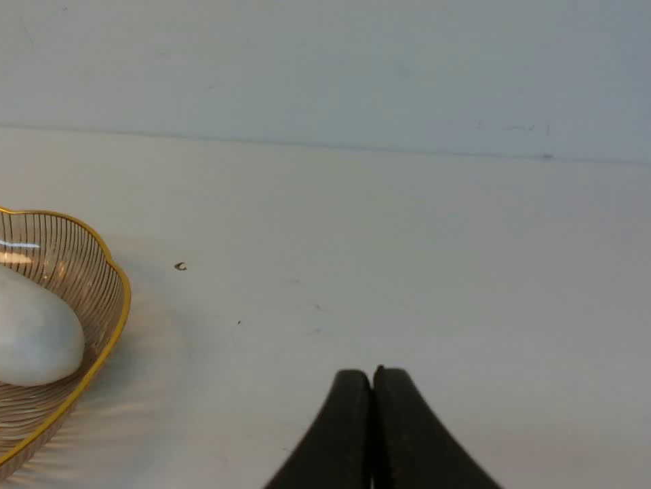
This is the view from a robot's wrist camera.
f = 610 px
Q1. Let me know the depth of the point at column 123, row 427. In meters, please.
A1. 0.295m

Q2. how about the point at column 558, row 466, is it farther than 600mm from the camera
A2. No

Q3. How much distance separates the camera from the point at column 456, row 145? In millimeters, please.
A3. 568mm

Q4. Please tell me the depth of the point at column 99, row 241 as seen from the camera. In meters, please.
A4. 0.352m

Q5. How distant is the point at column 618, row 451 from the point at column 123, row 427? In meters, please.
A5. 0.239m

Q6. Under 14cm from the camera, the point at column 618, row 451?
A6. No

